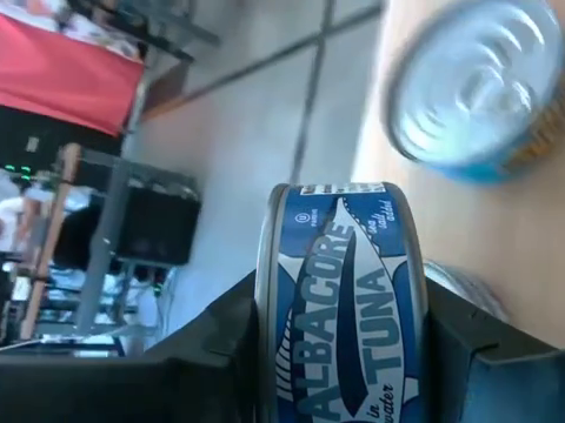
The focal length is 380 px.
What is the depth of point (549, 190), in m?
0.164
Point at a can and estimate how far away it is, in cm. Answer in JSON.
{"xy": [339, 282], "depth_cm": 7.5}
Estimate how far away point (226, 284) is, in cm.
219.3
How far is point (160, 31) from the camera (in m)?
3.453
